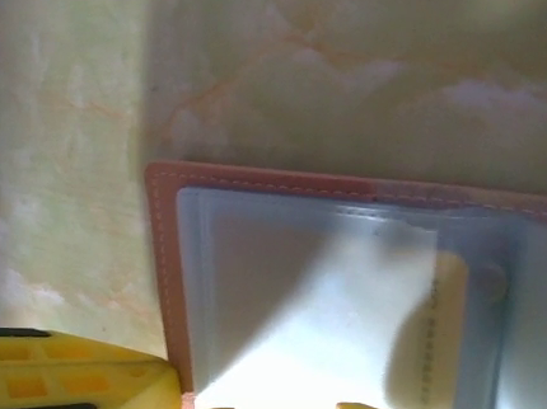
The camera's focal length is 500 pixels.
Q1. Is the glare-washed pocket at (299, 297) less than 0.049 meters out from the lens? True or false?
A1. False

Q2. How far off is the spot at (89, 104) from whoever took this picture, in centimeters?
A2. 13.7

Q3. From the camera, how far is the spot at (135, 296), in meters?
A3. 0.145

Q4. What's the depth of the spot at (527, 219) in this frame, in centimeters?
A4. 8.1

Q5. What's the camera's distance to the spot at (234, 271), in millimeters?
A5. 116

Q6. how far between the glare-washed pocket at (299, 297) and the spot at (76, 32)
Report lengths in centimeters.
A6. 9.1

